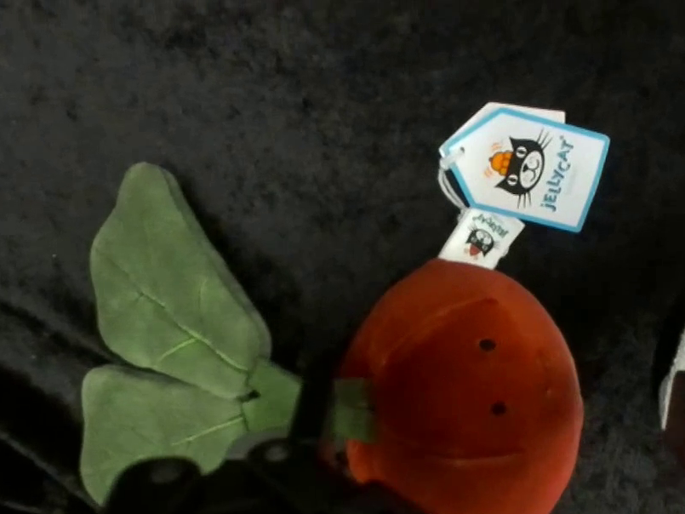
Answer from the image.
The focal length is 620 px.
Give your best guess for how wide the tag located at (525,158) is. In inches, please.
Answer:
1.3 inches
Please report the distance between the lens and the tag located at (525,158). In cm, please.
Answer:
20.4 centimetres
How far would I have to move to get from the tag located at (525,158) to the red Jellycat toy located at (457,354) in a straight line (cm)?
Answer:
7.9 centimetres
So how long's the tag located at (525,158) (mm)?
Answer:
52 millimetres
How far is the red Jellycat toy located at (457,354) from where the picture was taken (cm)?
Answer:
16.0 centimetres
